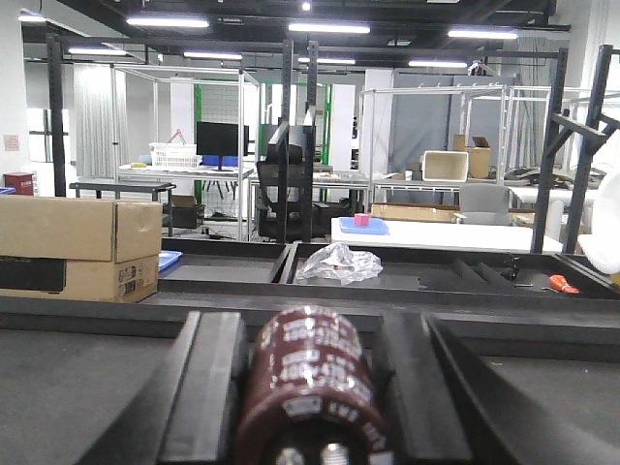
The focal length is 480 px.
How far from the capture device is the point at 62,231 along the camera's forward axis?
102.1 cm

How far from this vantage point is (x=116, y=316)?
1022 mm

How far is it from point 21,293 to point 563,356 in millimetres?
1146

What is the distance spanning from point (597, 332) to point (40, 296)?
1153 millimetres

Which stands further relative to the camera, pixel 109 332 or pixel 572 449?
pixel 109 332

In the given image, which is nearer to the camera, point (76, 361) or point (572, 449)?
point (572, 449)

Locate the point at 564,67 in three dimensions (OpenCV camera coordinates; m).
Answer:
(0.973, -0.571, 1.849)

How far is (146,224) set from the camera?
1161 millimetres

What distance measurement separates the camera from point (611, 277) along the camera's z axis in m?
1.516

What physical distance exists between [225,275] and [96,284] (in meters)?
0.622

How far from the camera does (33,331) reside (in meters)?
1.030

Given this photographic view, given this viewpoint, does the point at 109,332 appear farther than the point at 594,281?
No

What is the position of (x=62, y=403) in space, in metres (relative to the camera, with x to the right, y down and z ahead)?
(-0.403, 0.305, 0.787)

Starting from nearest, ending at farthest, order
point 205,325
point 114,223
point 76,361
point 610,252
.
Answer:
point 205,325 → point 76,361 → point 114,223 → point 610,252

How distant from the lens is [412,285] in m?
1.634

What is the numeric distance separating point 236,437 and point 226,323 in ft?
0.080

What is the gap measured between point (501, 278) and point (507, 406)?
163.7 centimetres

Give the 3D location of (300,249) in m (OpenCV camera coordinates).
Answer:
(-0.035, 0.130, 1.871)

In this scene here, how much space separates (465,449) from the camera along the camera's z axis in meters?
0.073

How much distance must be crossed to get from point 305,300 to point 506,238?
53.39 inches

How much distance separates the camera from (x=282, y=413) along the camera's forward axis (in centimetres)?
8.5

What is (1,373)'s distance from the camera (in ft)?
2.841

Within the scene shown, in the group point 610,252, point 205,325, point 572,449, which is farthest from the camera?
point 610,252
